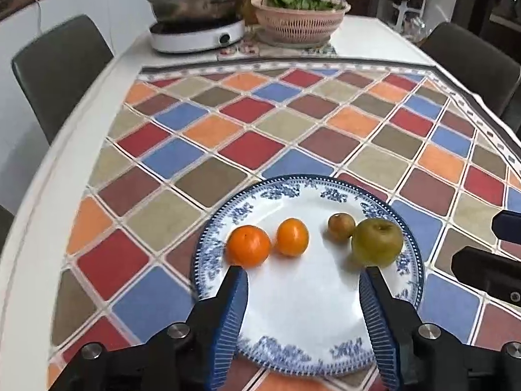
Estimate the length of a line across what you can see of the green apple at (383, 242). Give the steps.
Real size ≈ 4.8 cm
Endpoints: (351, 242), (403, 242)
Size in pixels = 403 - 351 = 52 px
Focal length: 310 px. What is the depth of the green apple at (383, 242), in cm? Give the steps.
Depth = focal length * real size / size in pixels = 310 * 4.8 / 52 = 28.6 cm
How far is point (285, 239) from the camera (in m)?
0.28
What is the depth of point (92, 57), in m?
0.65
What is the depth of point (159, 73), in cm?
55.7
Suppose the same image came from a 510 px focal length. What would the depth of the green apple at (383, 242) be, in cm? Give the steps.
Depth = focal length * real size / size in pixels = 510 * 4.8 / 52 = 47.1 cm
